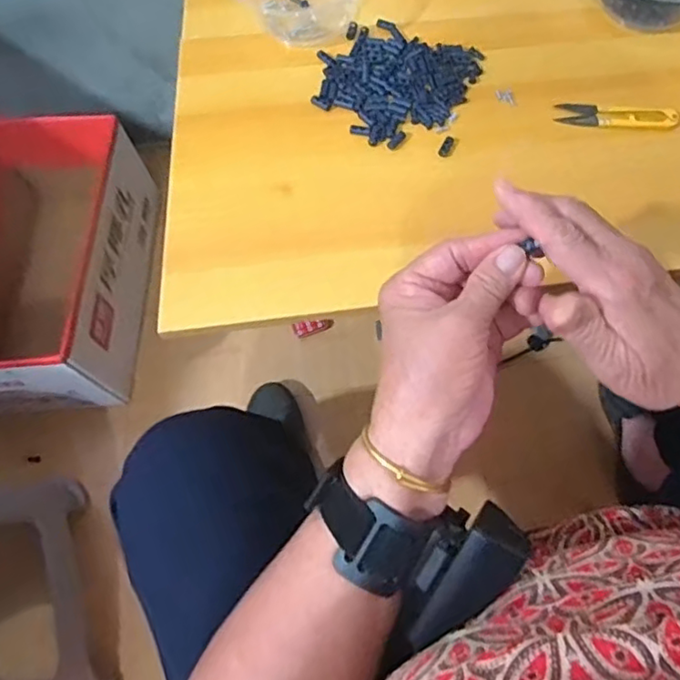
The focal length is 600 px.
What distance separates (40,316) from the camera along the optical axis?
985mm

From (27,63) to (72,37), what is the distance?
103mm

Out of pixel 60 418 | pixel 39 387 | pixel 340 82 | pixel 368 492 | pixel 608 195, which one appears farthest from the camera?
pixel 60 418

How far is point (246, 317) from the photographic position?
0.444 m

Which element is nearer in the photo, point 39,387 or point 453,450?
point 453,450

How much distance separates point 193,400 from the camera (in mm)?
912

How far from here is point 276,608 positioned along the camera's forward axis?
302 millimetres

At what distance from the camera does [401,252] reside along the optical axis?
1.461 ft

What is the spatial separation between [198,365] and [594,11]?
712 mm

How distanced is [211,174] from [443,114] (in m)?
0.199

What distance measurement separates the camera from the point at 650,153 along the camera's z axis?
445mm

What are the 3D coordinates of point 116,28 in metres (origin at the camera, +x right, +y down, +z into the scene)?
(-0.322, -0.454, 0.840)

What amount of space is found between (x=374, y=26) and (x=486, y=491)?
0.612 meters

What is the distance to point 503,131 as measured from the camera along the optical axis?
46.3cm

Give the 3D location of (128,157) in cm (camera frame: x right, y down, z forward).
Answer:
(-31.5, -28.2, 91.4)

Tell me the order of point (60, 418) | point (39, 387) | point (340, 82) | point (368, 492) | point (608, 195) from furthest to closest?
point (60, 418) → point (39, 387) → point (340, 82) → point (608, 195) → point (368, 492)

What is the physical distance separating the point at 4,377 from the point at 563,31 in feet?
2.503

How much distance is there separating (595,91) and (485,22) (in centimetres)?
12.6

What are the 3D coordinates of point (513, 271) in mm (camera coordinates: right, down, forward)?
(86, -34, 283)

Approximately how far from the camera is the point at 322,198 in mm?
471

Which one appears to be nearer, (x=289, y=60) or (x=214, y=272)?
(x=214, y=272)

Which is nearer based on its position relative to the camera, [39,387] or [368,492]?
[368,492]

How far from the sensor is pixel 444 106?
48.0cm
